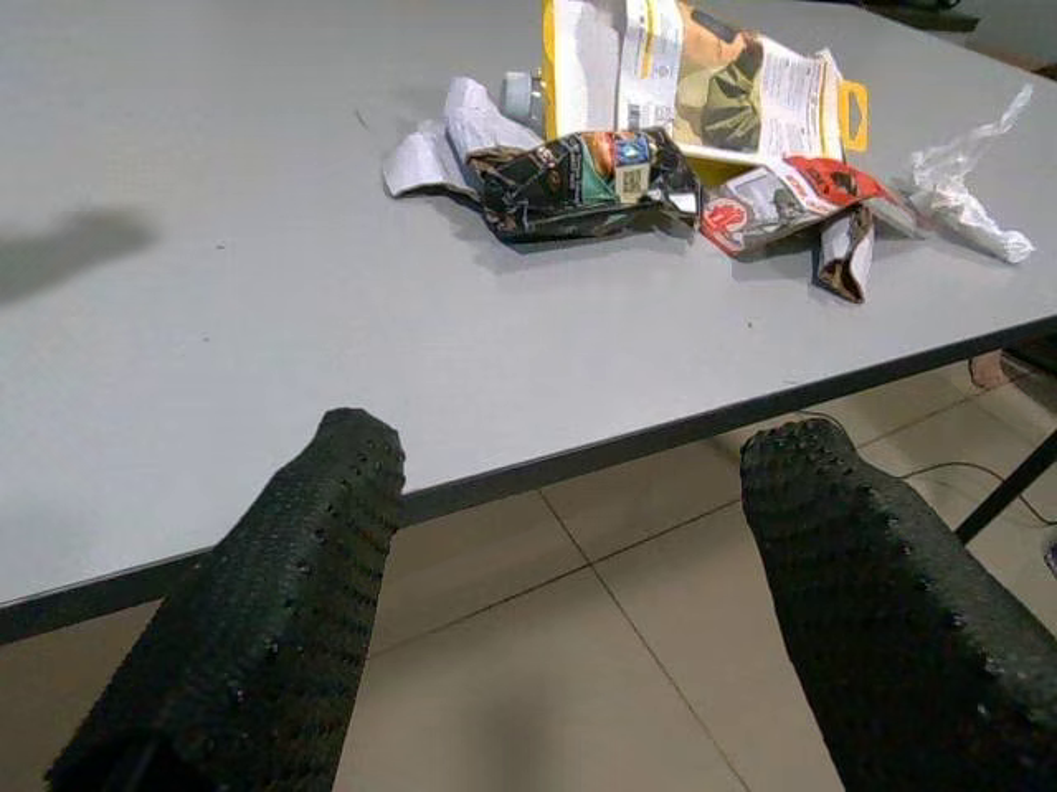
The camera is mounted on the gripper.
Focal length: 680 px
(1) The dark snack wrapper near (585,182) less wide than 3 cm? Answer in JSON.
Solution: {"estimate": false}
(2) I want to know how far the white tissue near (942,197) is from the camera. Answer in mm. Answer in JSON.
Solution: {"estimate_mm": 402}
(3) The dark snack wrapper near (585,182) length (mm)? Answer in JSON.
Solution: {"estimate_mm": 107}
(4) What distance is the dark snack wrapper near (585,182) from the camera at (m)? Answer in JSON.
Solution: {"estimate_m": 0.313}
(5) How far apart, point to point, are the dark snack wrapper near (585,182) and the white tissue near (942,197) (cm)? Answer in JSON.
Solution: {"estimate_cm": 23.8}
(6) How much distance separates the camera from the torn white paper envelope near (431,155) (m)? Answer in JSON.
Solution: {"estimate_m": 0.339}
